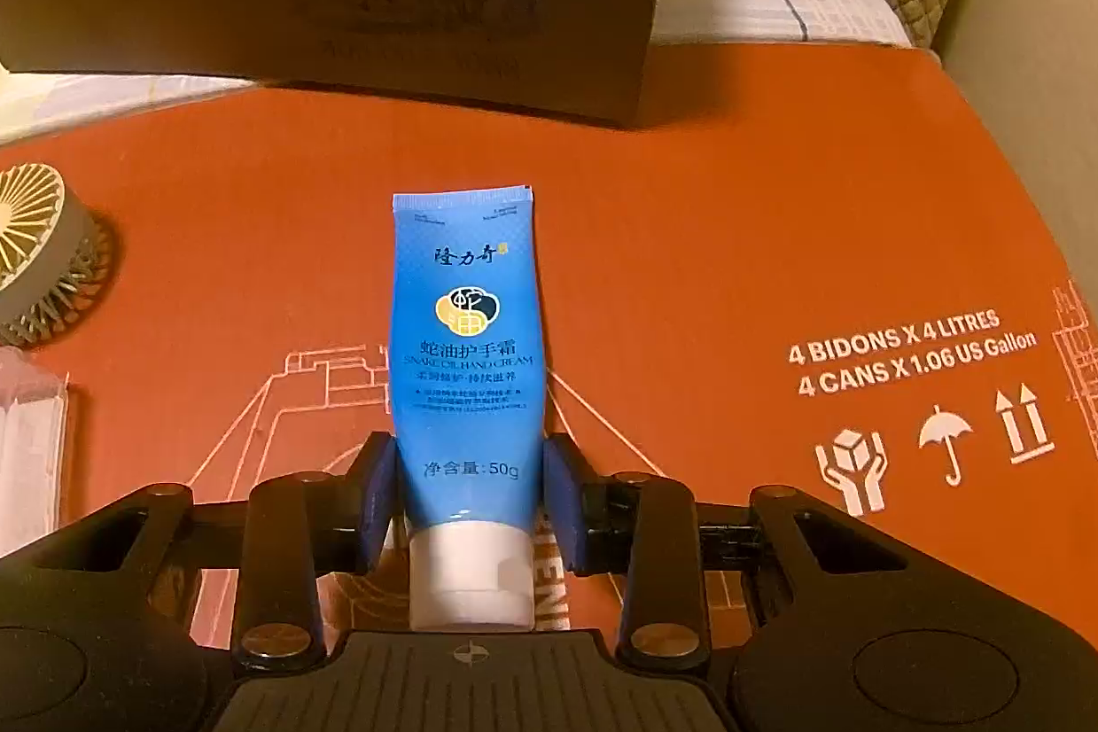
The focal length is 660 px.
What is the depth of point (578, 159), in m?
0.23
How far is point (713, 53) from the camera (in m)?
0.26
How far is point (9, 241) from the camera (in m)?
0.18
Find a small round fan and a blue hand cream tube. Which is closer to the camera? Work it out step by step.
Small round fan: pixel (20, 263), depth ~ 18.2 cm
Blue hand cream tube: pixel (463, 347), depth ~ 15.8 cm
Depths: 15.8 < 18.2
Answer: blue hand cream tube
